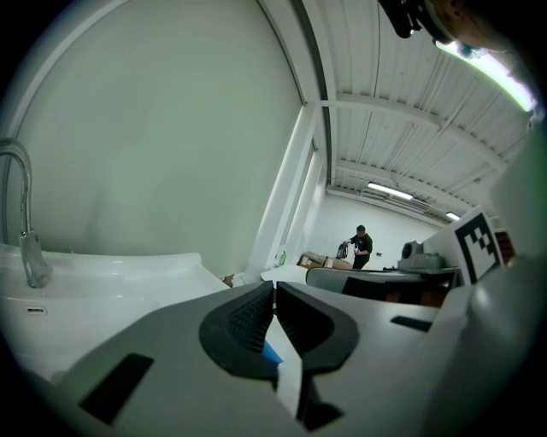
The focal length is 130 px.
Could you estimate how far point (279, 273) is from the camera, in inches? 51 in
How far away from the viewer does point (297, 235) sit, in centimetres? 226 cm
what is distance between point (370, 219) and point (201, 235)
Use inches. 183 in
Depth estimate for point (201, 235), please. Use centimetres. 70 cm
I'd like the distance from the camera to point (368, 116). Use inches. 55 in
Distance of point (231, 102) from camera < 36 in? yes
